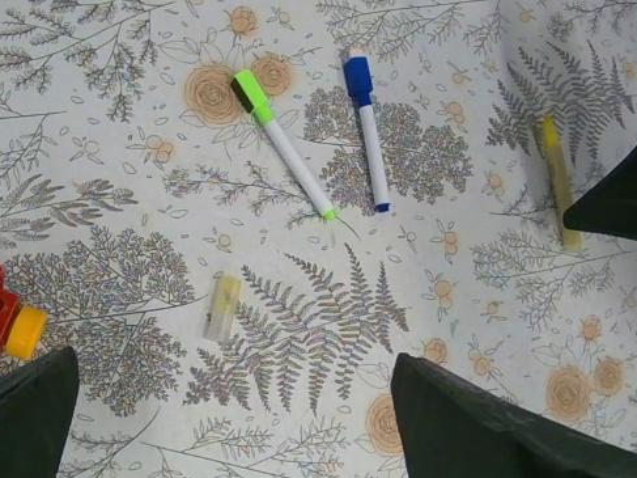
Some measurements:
**Question:** Can you see if the blue cap seen at 356,70 is left of the fingertips?
**Answer:** No

**Question:** Identify whether the yellowish pen seen at 552,146 is left or right of the gripper in the image.
**Answer:** Right

**Question:** Is the green cap seen at 245,83 less than 10 cm from where the fingers end?
**Answer:** No

**Question:** 21 cm forward along the gripper axis — would that still leave it short of the yellowish pen seen at 552,146?
**Answer:** Yes

